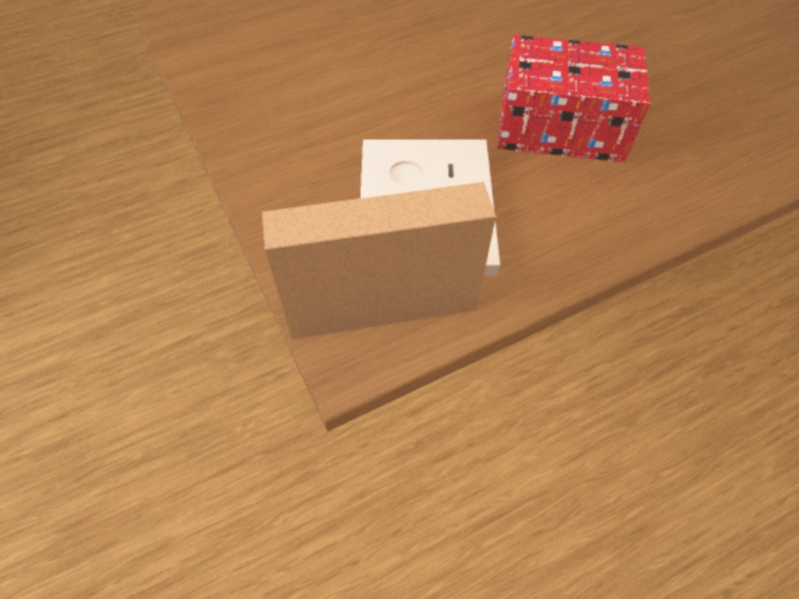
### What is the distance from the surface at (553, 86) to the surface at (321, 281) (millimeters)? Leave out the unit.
372

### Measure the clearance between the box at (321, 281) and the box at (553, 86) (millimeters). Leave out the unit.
209

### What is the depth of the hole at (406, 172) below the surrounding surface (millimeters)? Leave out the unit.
5

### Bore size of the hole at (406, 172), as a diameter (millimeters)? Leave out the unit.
41

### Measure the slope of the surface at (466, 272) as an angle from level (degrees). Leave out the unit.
90

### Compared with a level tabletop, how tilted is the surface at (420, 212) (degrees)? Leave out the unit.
0

